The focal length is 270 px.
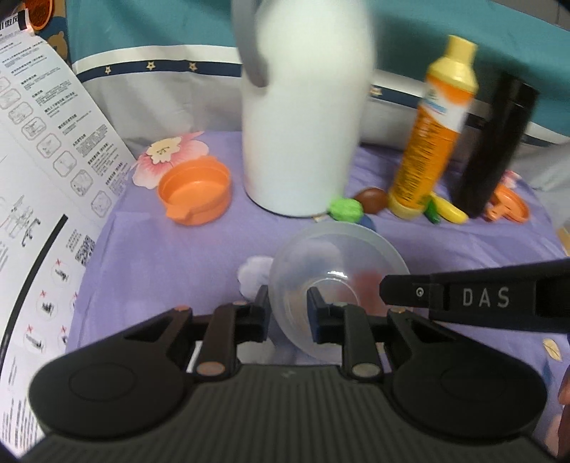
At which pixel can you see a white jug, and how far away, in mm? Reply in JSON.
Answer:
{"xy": [303, 107], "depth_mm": 228}

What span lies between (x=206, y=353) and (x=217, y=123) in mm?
410

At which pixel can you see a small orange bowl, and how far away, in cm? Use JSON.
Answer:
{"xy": [195, 191], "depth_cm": 34.4}

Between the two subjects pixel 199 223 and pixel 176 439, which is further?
pixel 199 223

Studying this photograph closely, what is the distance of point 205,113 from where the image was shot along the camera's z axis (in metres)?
0.392

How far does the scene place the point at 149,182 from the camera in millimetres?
346

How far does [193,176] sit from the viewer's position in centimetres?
34.7

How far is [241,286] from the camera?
0.851 ft

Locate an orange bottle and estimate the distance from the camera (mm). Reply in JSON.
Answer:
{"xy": [431, 132], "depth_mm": 242}

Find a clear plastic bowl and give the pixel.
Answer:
[338,271]

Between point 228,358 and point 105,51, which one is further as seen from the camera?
point 105,51

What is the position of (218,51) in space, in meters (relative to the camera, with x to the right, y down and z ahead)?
(-0.099, -0.257, 0.315)

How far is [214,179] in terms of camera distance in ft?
1.130

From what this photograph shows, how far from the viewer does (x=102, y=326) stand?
0.212m

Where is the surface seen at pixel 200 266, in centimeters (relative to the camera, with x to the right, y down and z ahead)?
(-9.3, 4.3, 27.1)

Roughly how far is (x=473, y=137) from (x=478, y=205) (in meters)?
0.118

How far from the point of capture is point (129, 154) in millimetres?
437

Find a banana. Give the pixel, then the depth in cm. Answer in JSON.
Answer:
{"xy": [451, 212], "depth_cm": 33.3}

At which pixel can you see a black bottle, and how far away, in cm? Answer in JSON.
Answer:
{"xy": [495, 150], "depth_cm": 26.8}

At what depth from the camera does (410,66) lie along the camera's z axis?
11.63 inches

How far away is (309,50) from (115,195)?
37.2cm

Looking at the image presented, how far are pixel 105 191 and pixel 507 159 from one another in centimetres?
61.5

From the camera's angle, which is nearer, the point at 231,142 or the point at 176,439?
the point at 176,439
